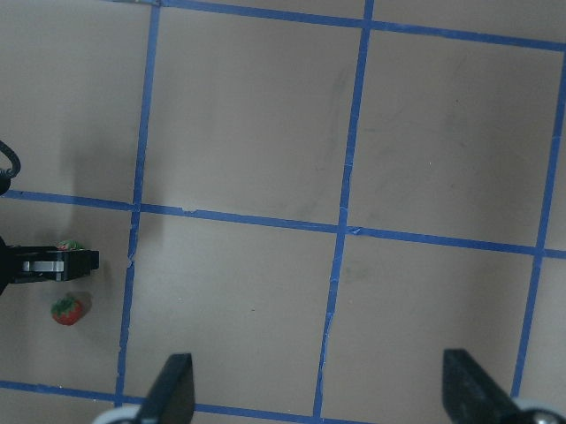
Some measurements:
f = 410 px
**Question:** Distance between end-effector fingertips and the strawberry located at (67, 308)? Round it.
**Answer:** 41 cm.

